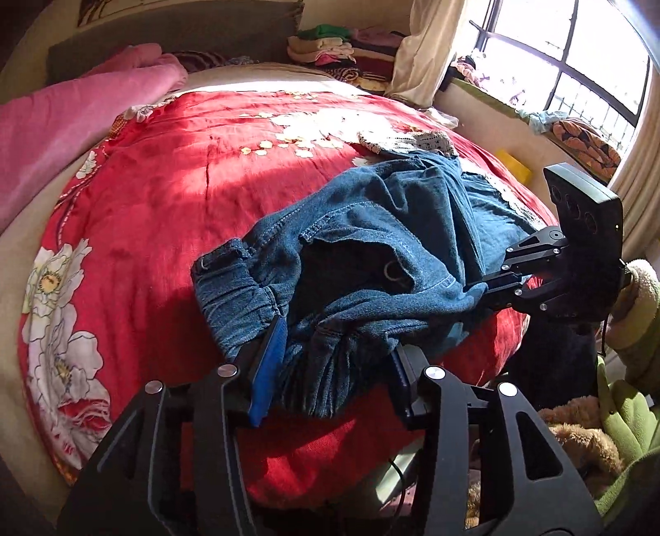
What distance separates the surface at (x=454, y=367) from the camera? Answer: Somewhere near 7.1 in.
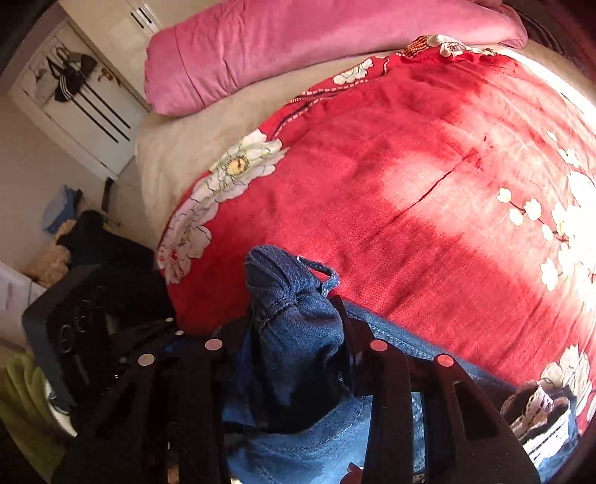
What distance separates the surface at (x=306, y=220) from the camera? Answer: Somewhere near 7.4 in.
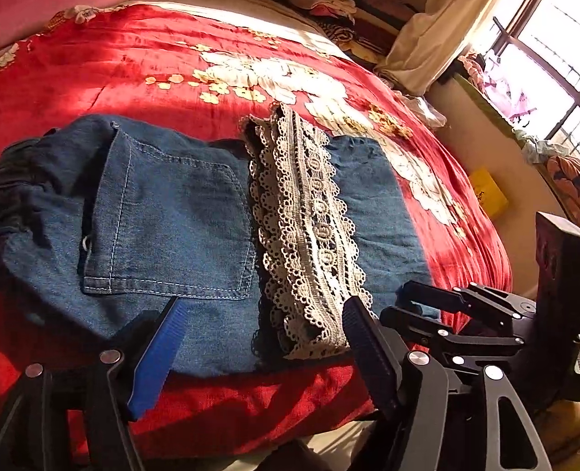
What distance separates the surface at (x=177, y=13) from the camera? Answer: Somewhere near 16.9 in.
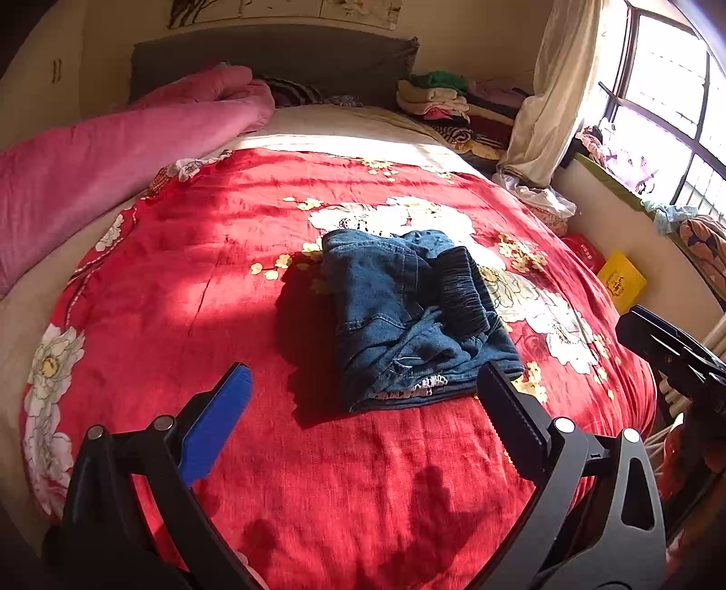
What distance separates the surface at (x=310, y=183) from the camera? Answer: Somewhere near 18.8 in.
